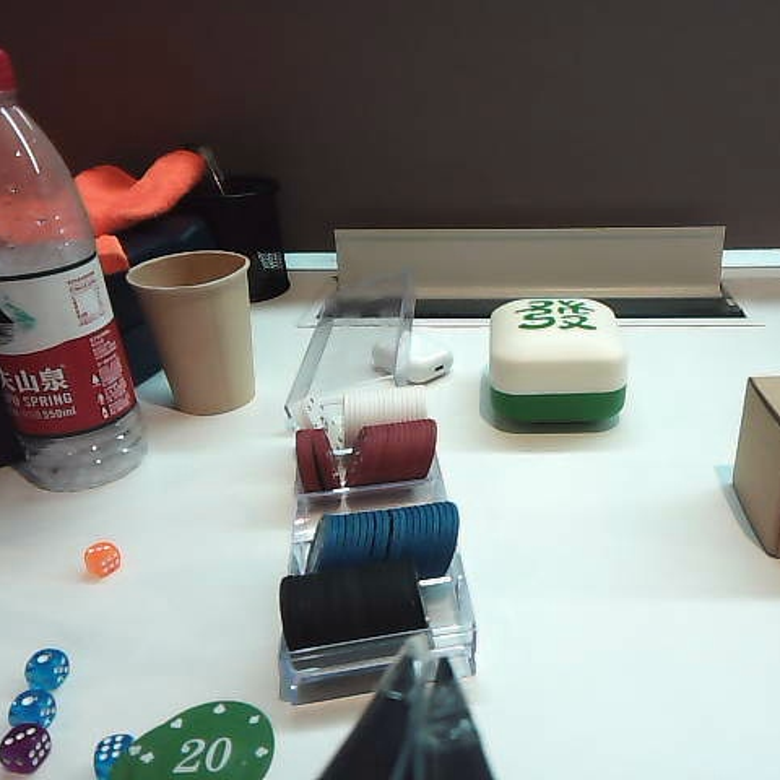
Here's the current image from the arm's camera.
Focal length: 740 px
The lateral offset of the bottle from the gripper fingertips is 22.0cm left.
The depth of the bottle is 36.2cm.
